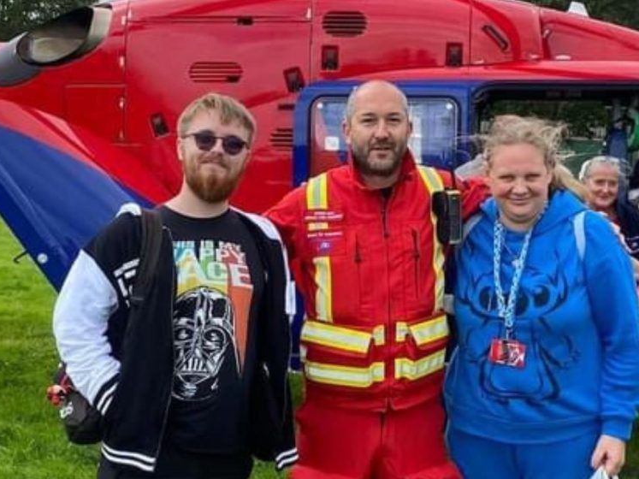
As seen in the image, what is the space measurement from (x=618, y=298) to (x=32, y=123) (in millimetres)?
4437

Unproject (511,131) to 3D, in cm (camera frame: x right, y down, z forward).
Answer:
(51, -29, 286)

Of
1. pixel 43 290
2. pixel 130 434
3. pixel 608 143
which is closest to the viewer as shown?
pixel 130 434

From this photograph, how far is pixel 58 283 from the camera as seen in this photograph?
642cm

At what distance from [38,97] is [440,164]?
2.45 meters

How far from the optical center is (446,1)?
248 inches

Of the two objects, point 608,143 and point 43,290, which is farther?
point 43,290

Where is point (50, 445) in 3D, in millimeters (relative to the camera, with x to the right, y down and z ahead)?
(-1433, 1099, 5862)

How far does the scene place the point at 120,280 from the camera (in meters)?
2.71

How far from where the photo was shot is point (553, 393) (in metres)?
2.86

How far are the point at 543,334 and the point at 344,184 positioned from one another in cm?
69

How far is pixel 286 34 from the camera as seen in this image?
20.5 feet

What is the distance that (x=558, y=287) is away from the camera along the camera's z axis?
2.84 m

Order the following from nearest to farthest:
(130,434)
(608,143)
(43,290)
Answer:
(130,434) < (608,143) < (43,290)

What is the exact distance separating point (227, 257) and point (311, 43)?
12.0 ft

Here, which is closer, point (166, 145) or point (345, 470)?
point (345, 470)

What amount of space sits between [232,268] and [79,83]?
400 centimetres

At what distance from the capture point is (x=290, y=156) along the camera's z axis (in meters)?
6.17

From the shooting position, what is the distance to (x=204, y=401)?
2752 millimetres

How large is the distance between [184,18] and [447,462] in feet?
13.1

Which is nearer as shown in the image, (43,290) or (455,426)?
(455,426)

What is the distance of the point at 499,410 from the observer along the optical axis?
2916 millimetres

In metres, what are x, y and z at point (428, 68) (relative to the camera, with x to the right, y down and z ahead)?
(0.62, -0.97, 6.15)
